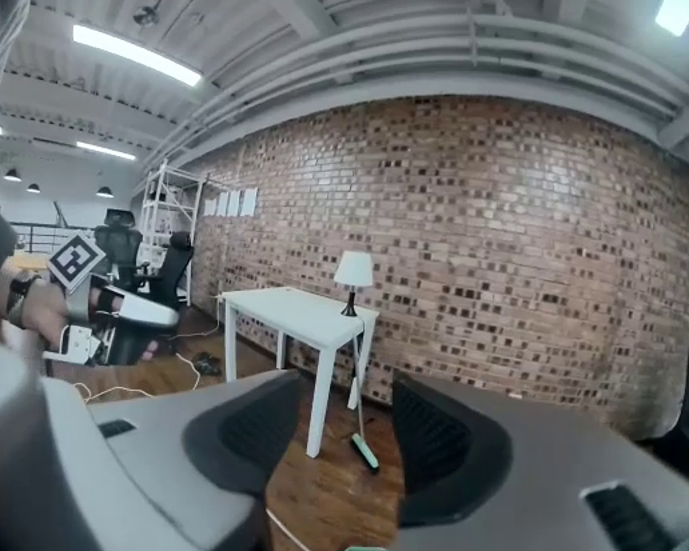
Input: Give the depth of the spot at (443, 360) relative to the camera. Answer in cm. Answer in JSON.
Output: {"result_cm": 107.7}
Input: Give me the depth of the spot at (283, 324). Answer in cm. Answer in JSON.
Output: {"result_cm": 84.9}
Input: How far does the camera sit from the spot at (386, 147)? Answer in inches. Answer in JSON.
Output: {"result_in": 47.1}
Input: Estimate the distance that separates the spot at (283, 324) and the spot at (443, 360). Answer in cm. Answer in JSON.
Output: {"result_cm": 93.5}
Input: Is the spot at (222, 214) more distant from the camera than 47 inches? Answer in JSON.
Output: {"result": true}
